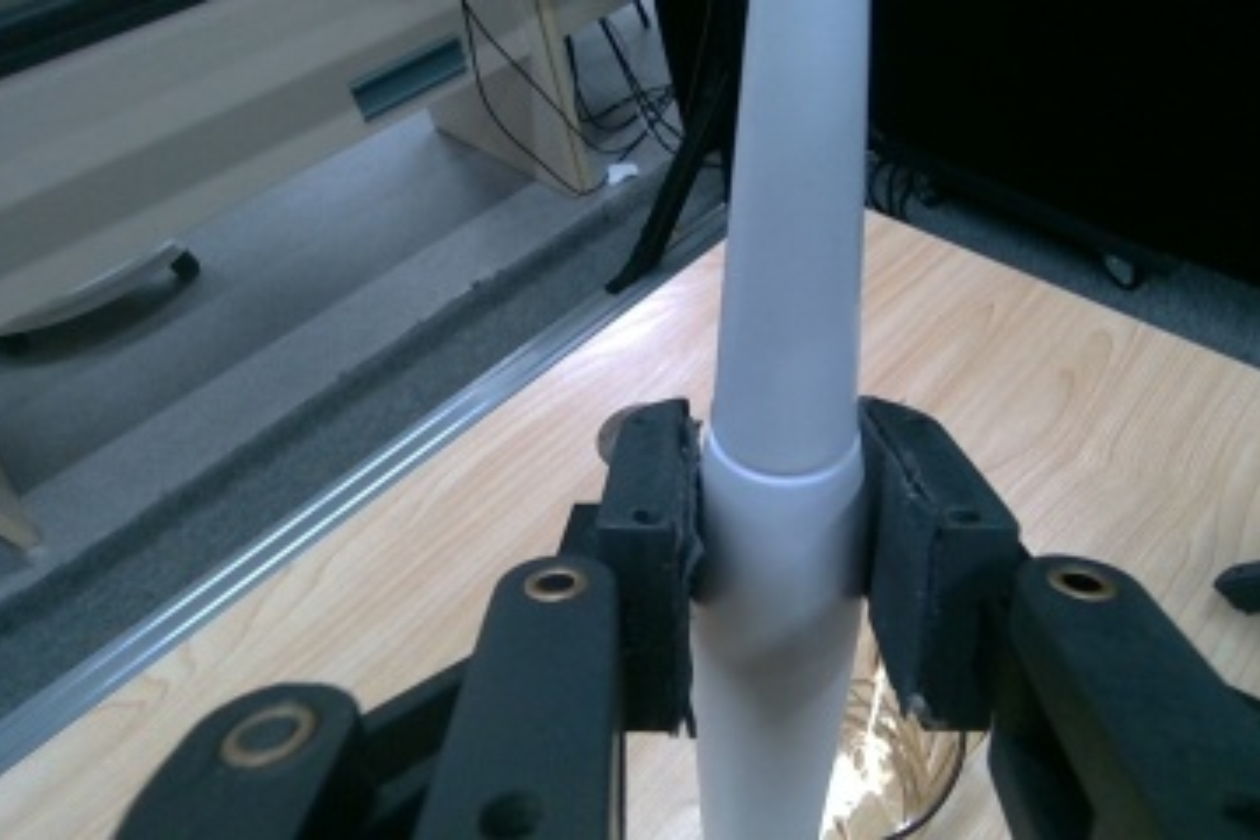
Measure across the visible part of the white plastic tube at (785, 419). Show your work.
True span ≈ 1.7 cm
Edges: (710, 417), (857, 421)
Span in the image = √((857 − 710)² + (421 − 417)²) = 147 px
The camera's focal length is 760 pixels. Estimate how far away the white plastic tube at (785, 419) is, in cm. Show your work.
Depth = focal length × true span ÷ span in the image = 760 × 1.7 ÷ 147 = 8.8 cm
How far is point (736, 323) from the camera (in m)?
0.09
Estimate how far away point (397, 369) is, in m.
1.39
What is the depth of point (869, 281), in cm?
49.4
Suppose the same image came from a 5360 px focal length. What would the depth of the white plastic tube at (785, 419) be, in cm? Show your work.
Depth = focal length × true span ÷ span in the image = 5360 × 1.7 ÷ 147 = 62.0 cm
